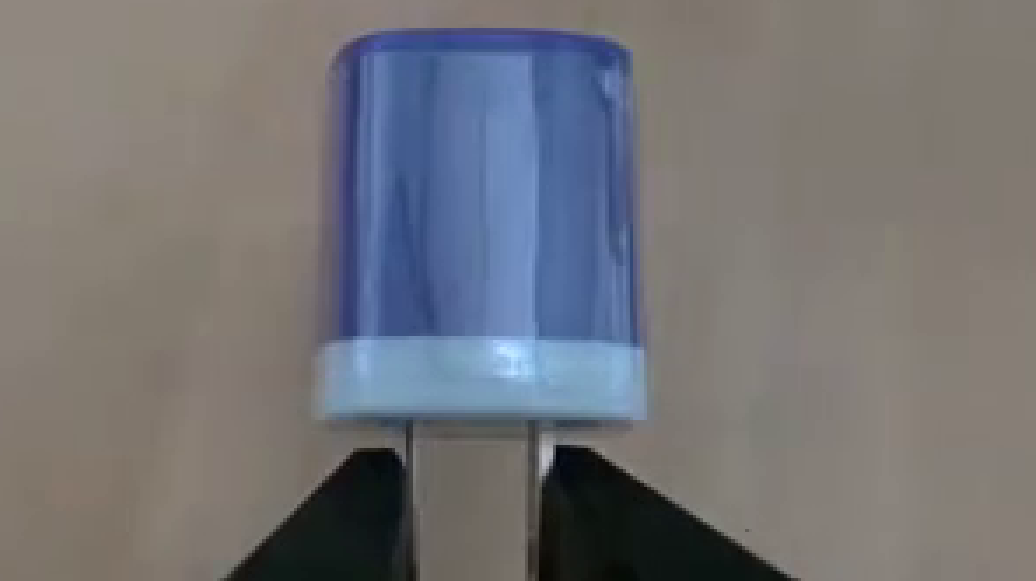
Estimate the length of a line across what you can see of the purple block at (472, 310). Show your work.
Physical span ≈ 2.7 cm
Edges: (335, 302), (639, 320)
Apparent span = √((639 - 335)² + (320 - 302)²) = 305 px
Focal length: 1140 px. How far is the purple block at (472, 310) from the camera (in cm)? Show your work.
Depth = focal length × physical span / apparent span = 1140 × 2.7 / 305 = 10.1 cm
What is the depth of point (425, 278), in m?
0.099
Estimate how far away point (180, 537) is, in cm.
12.7
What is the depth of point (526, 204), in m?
0.099
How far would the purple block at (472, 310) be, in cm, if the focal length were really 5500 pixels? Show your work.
Depth = focal length × physical span / apparent span = 5500 × 2.7 / 305 = 48.7 cm
